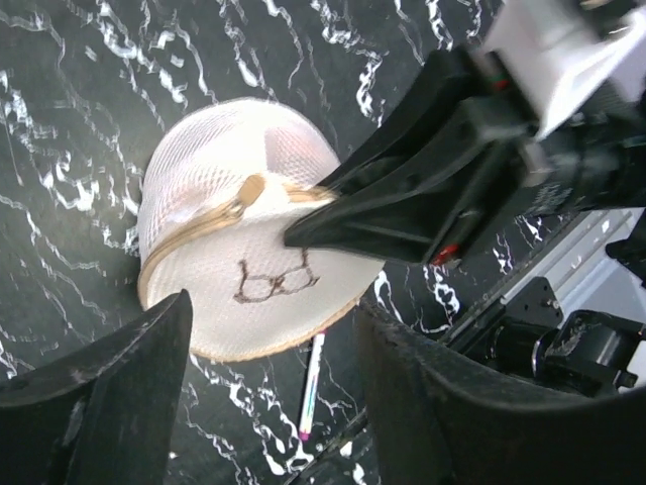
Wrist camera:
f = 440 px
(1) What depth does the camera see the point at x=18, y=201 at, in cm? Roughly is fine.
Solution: About 31 cm from the camera.
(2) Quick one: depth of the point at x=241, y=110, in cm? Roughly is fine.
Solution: I'd say 31 cm.
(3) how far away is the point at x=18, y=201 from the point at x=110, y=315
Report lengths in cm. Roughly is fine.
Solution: Somewhere around 11 cm.
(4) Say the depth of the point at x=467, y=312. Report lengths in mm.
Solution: Its depth is about 514 mm.
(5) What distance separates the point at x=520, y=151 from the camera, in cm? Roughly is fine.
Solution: 18 cm or so.
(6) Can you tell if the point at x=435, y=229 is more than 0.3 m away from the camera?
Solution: No.
